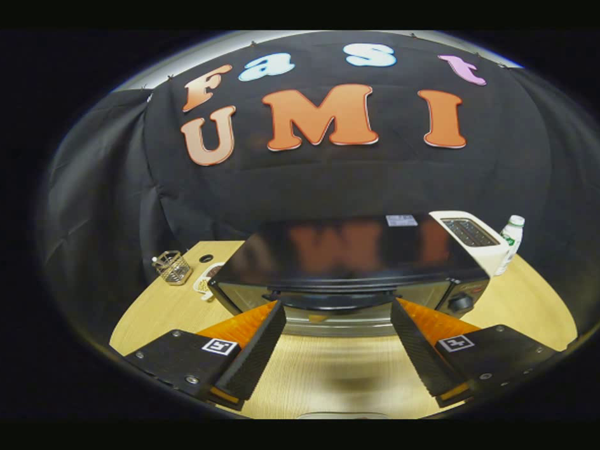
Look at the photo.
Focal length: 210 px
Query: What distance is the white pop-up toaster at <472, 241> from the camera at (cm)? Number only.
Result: 31.6
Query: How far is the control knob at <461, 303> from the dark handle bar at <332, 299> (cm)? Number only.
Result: 16.7
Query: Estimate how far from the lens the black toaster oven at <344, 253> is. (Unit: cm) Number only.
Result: 28.6
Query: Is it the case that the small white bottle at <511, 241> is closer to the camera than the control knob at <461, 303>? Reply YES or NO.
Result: NO.
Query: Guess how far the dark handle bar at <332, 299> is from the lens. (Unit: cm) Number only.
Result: 21.6
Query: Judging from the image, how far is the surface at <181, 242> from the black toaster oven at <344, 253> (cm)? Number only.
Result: 116.4
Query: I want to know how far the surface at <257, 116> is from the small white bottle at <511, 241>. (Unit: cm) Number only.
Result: 95.2
